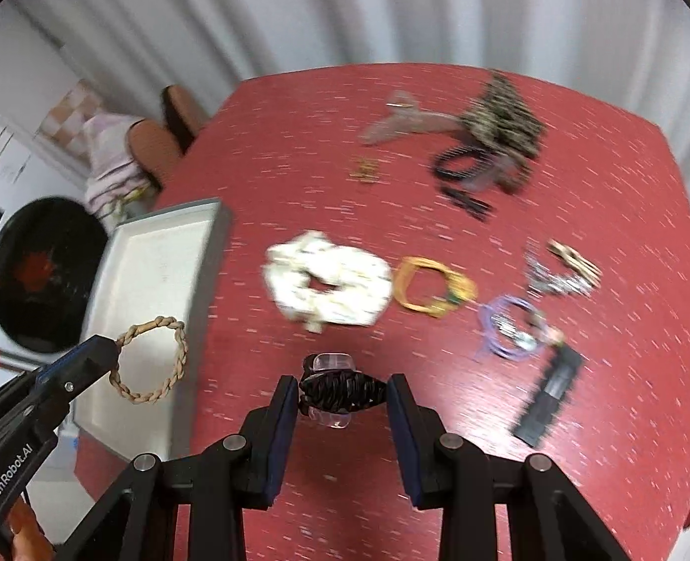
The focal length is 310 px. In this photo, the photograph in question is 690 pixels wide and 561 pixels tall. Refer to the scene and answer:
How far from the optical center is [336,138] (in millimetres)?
352

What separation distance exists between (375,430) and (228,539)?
19.3cm

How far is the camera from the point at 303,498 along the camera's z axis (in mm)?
203

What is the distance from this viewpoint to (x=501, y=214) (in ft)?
0.85

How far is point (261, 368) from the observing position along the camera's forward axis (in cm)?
25.8

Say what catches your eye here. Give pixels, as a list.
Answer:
- braided bracelet [150,361]

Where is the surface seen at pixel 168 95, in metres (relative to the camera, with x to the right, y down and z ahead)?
(-0.408, -0.447, 0.545)

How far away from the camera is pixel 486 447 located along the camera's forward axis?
188 mm

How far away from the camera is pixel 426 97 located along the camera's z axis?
35.2 cm

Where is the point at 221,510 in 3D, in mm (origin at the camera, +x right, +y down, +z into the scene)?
(-25, 46, 46)

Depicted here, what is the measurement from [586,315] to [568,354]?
0.04 m

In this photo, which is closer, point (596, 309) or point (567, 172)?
point (596, 309)

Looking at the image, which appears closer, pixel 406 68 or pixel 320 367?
pixel 320 367

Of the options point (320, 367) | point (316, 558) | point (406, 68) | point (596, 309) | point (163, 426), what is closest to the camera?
point (320, 367)

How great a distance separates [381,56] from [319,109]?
9.45 inches

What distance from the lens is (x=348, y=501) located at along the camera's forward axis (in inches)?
7.68

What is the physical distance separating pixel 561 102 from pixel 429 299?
0.37 meters

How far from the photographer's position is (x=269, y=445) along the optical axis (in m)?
0.07
